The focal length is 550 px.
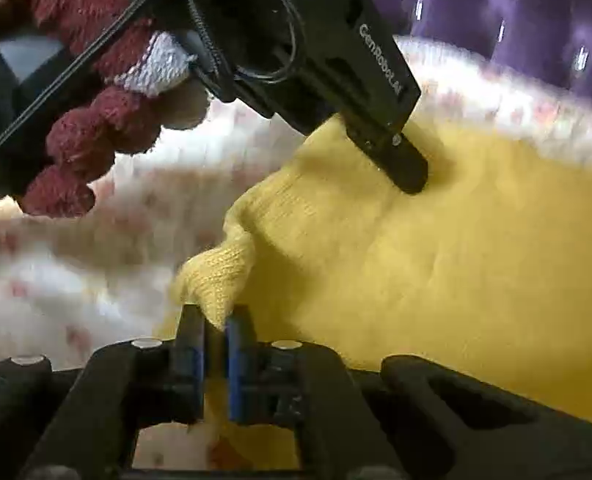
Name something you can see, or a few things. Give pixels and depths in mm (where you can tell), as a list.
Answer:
- small yellow knitted garment [503, 270]
- floral bedspread [34, 270]: 190 mm

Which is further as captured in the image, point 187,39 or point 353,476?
point 187,39

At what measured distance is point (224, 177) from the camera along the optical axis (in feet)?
1.012

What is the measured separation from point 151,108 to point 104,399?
0.103m

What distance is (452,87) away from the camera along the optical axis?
455 mm

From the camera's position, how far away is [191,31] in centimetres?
14.5

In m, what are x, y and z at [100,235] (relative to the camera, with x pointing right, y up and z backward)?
(-0.084, 0.001, -0.227)

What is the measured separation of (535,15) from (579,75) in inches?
2.90

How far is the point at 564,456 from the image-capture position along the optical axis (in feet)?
0.206

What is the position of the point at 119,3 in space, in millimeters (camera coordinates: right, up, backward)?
(-47, 65, -134)

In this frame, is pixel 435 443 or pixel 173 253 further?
pixel 173 253

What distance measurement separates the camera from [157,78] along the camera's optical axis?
145 millimetres

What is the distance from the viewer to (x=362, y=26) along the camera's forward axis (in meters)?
0.152

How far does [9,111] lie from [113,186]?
5.52 inches

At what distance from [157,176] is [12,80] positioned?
16.0 cm

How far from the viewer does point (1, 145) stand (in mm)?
130

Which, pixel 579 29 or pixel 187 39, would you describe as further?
pixel 579 29

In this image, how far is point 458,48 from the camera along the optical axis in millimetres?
536
